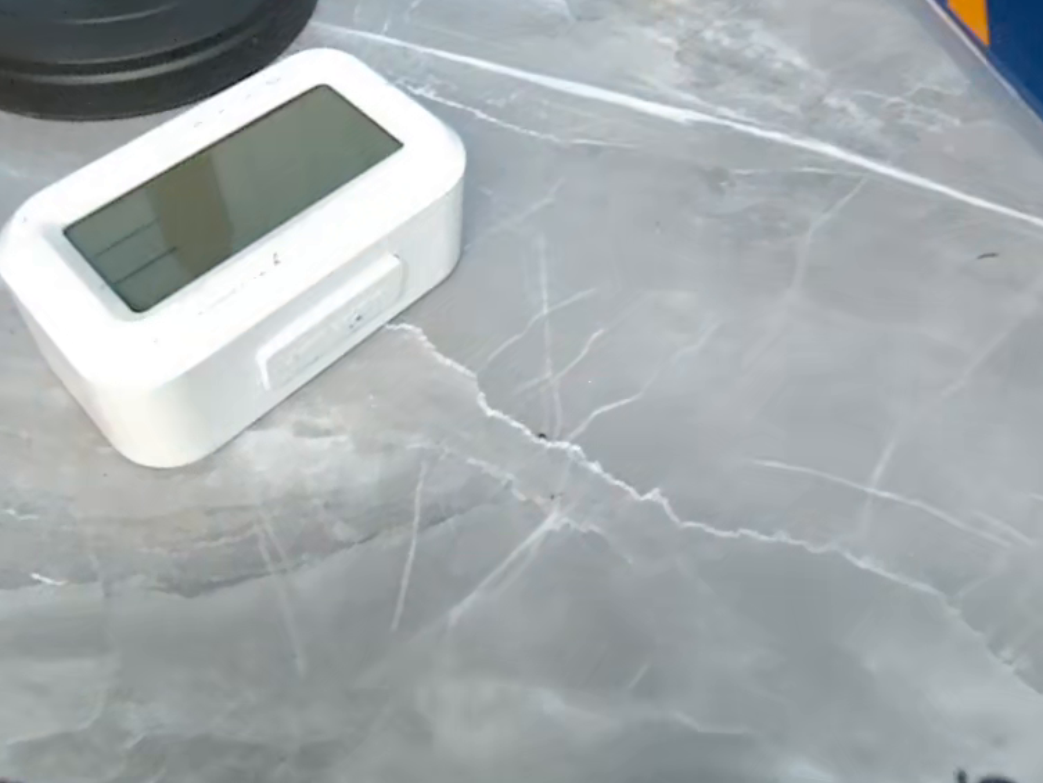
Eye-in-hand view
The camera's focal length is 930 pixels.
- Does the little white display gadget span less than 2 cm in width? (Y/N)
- N
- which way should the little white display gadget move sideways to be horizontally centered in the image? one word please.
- Right
